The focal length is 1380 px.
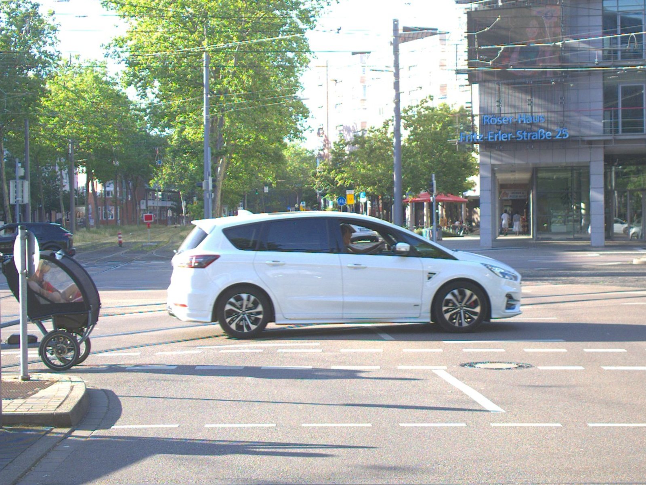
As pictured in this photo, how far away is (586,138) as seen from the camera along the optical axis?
61960 mm

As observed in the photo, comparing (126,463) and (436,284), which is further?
(436,284)

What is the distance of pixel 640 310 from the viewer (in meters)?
21.9

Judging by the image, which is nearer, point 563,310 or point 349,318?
point 349,318

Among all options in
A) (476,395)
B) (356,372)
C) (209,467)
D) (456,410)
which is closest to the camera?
(209,467)

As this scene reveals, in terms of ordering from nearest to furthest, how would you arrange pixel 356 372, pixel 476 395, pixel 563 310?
pixel 476 395, pixel 356 372, pixel 563 310

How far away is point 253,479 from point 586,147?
185 feet

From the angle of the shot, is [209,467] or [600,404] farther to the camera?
[600,404]

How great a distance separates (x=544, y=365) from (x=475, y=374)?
1115 millimetres

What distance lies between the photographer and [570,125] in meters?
63.2

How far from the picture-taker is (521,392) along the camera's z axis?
40.5 ft

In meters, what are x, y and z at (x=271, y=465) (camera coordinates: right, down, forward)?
(-0.32, 1.40, 8.76)

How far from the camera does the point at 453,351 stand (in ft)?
53.0

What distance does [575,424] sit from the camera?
1046cm

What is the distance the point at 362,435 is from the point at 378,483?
1.73 metres

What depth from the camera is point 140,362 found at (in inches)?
599

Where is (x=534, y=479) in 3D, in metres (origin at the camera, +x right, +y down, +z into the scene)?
(1.25, 1.39, 8.19)

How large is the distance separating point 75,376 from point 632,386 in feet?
17.7

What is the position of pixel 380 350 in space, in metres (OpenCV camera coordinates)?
(0.68, 1.25, 16.16)

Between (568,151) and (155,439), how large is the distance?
181 feet

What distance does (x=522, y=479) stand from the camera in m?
8.16

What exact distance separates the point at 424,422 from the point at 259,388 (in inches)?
97.4

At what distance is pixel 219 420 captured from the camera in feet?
35.3
